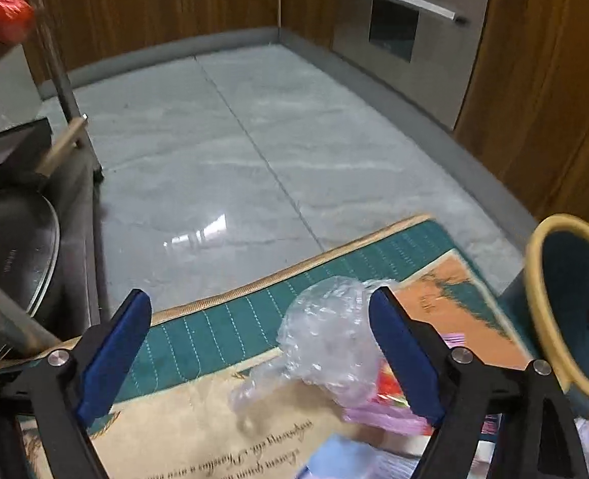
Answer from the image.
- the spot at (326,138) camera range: 82 cm
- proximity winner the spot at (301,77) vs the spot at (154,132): the spot at (154,132)
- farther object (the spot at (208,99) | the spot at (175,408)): the spot at (208,99)
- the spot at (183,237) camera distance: 58 cm
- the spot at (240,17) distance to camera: 116 cm
